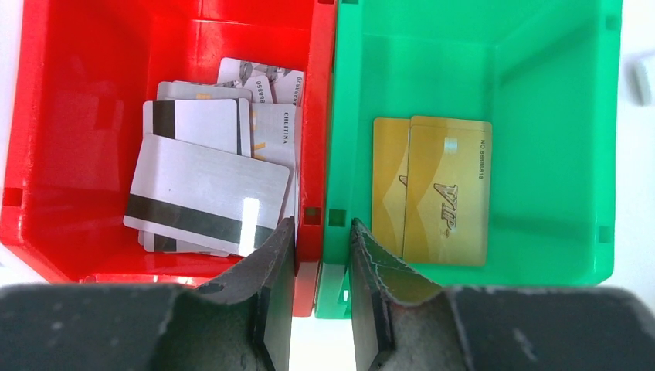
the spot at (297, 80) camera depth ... 7.8 inches
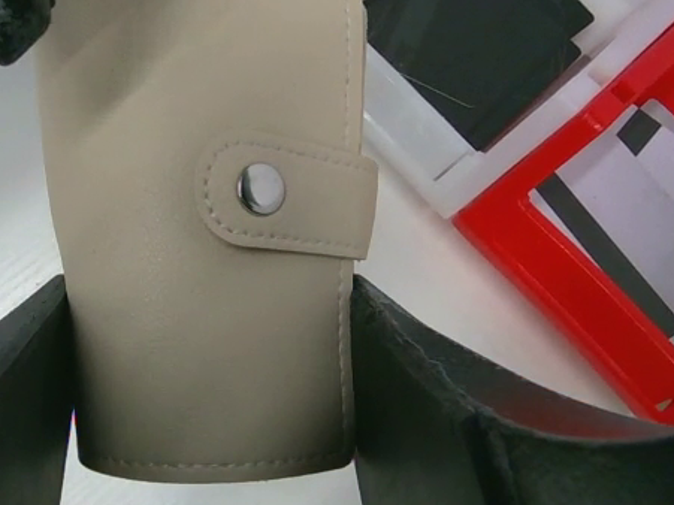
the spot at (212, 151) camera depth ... 4.4 inches
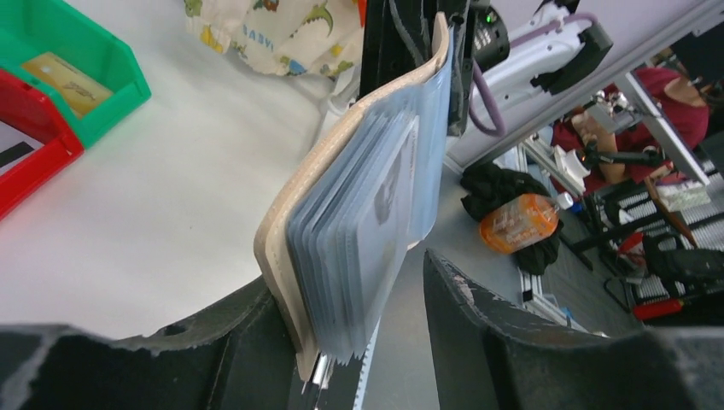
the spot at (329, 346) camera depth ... 4.3 inches
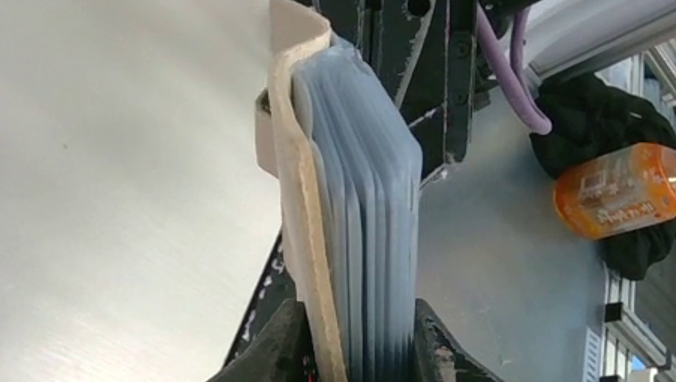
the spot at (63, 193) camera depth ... 17.0 inches
